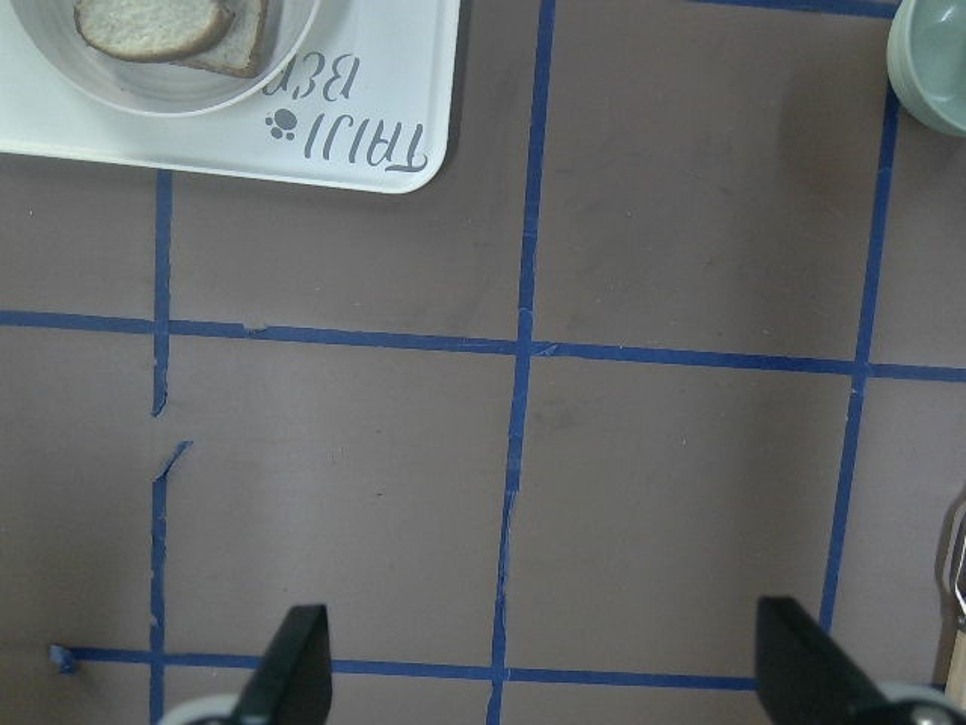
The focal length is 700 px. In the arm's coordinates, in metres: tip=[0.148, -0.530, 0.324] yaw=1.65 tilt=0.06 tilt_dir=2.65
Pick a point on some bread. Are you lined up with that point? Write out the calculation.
Bread: pixel (145, 30)
Where the gripper would land: (490, 417)
Error right in the picture ≈ -0.200 m
Error up in the picture ≈ 0.243 m
Picture right, in the arm's axes = (cos(yaw), sin(yaw)) = (cos(1.65), sin(1.65)) = (-0.079, 0.997)
Picture up, in the arm's axes = (-sin(yaw), cos(yaw)) = (-0.997, -0.079)
Move = error right × picture right + error up × picture up = -0.200 × (-0.079, 0.997) + 0.243 × (-0.997, -0.079) = (-0.226, -0.219) m
Target = tip + move = (0.148, -0.530) + (-0.226, -0.219) = (-0.078, -0.749) m
Distance to move = √((-0.226)² + (-0.219)²) = 0.315 m
Lined up (within 0.02 m)? 0.315 ≥ 0.02, so no
